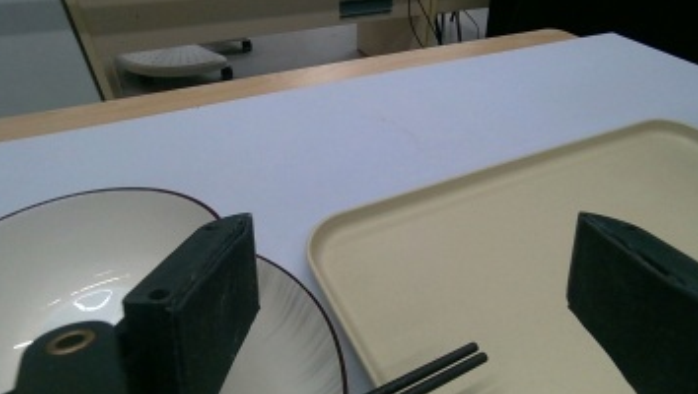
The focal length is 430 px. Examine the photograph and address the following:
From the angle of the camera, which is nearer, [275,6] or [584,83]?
[584,83]

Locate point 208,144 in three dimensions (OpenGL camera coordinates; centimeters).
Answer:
(-11.8, 4.4, -36.7)

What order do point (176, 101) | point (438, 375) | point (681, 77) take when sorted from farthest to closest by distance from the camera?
point (681, 77)
point (176, 101)
point (438, 375)

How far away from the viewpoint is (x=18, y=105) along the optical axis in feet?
3.943

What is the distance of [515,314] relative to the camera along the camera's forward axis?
229mm

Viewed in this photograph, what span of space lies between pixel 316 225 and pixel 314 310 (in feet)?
0.252

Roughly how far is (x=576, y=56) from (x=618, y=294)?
22.17 inches

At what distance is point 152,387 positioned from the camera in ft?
0.219

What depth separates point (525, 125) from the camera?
1.306 feet

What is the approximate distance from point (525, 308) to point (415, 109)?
0.244 meters

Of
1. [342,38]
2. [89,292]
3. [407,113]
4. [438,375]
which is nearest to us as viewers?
[438,375]

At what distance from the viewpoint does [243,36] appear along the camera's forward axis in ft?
4.671

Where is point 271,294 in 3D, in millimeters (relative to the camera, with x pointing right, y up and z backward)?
(-39, -50, -218)

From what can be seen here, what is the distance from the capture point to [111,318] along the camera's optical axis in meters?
0.194

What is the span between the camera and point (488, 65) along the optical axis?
1.686ft

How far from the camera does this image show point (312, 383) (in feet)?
0.610

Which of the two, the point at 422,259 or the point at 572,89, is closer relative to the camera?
the point at 422,259

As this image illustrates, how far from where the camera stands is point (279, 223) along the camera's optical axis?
0.290m

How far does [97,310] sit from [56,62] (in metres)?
1.274

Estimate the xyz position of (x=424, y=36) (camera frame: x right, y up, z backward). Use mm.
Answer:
(292, 614, -1647)

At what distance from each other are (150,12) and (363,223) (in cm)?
125.9

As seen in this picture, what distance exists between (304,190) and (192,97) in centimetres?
22.7
